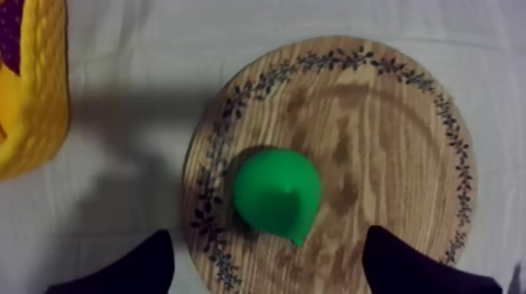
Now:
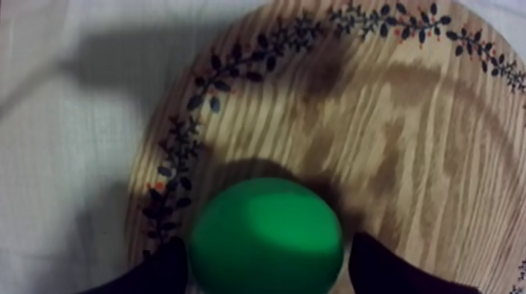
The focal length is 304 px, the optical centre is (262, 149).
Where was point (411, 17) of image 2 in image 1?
[347, 56]
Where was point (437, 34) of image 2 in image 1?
[365, 63]
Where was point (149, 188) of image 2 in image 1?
[201, 165]
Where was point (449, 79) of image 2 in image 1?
[375, 90]
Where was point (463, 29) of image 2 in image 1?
[382, 58]
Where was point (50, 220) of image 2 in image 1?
[120, 201]
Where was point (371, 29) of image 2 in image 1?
[323, 66]
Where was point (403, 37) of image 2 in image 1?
[343, 68]
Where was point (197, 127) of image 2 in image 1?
[229, 128]
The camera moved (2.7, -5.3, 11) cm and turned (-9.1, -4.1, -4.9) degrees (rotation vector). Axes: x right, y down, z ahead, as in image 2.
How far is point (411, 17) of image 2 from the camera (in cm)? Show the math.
Same point in image 1: (347, 56)
Lens distortion: too large to triangulate
Estimated depth ≈ 14.8 cm
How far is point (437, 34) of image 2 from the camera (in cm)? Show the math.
Same point in image 1: (365, 63)
Lens distortion: too large to triangulate
Estimated depth ≈ 15.1 cm
